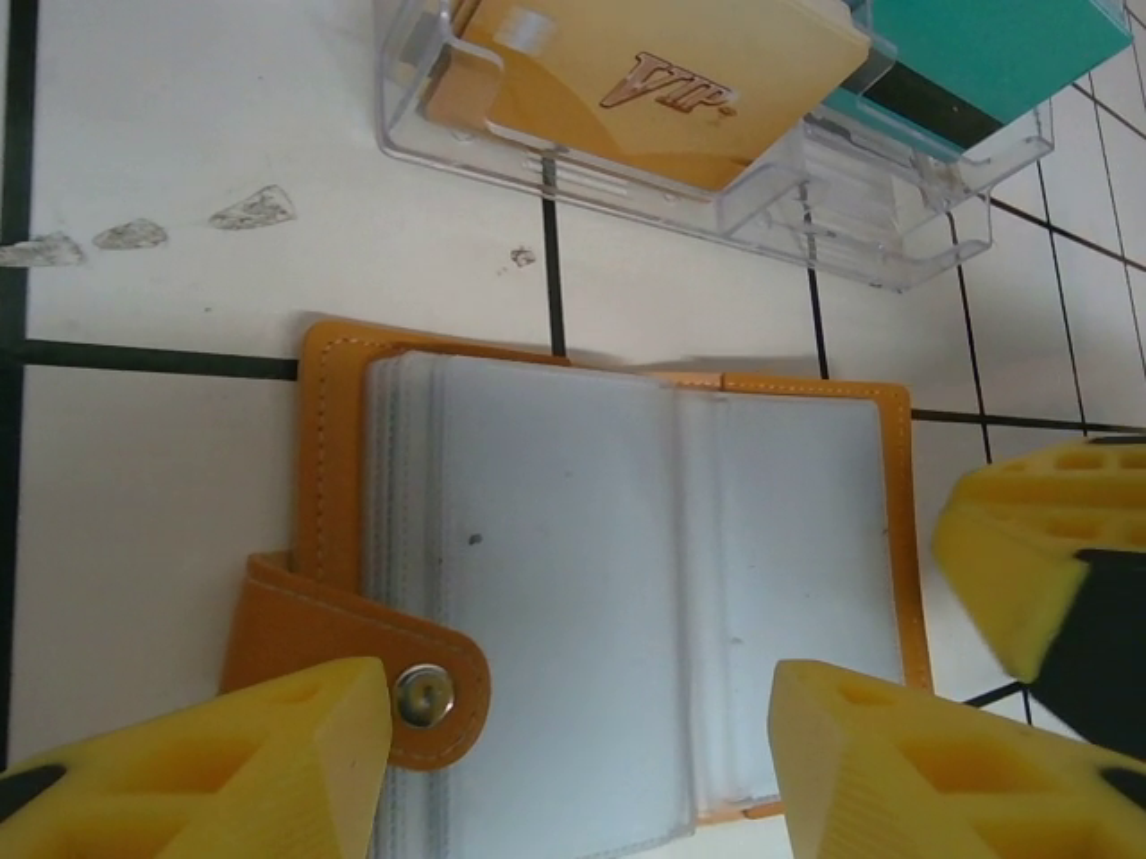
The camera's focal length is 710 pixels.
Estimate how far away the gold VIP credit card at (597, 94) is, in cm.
16.2
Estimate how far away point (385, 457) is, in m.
0.13
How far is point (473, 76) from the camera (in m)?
0.14
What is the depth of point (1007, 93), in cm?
20.4
